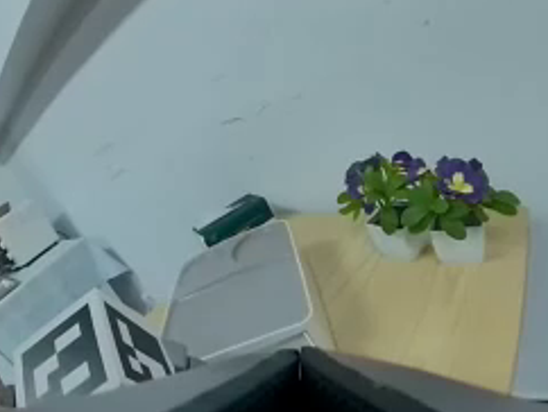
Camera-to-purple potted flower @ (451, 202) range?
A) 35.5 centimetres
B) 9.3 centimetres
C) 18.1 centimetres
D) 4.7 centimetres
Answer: A)
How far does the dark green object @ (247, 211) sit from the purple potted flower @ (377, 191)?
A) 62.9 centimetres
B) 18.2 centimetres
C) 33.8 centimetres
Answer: C)
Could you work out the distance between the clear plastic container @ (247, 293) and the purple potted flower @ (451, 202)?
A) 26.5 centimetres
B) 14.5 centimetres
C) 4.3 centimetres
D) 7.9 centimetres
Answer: A)
